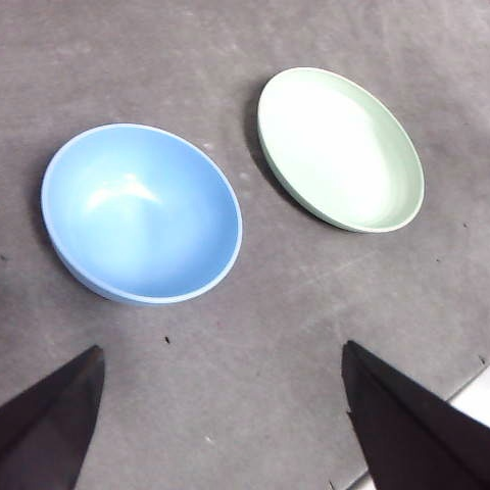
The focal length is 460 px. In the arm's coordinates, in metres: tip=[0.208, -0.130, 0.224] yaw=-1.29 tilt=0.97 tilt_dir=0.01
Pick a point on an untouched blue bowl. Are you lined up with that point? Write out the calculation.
Untouched blue bowl: pixel (142, 212)
Spot straight below the gripper: (107, 462)
Error right in the image: about 0.001 m
Error up in the image: about 0.176 m
Image right, in the arm's axes = (cos(yaw), sin(yaw)) = (cos(-1.29), sin(-1.29)) = (0.277, -0.961)
Image up, in the arm's axes = (-sin(yaw), cos(yaw)) = (0.961, 0.277)
Move = error right * image right + error up * image up = 0.001 * (0.277, -0.961) + 0.176 * (0.961, 0.277) = (0.169, 0.048) m
Target = tip + move = (0.208, -0.130) + (0.169, 0.048) = (0.377, -0.082) m
Length of the move = sqrt(0.169^2 + 0.048^2) = 0.176 m
Lined up (within 0.02 m)? 0.176 >= 0.02, so no
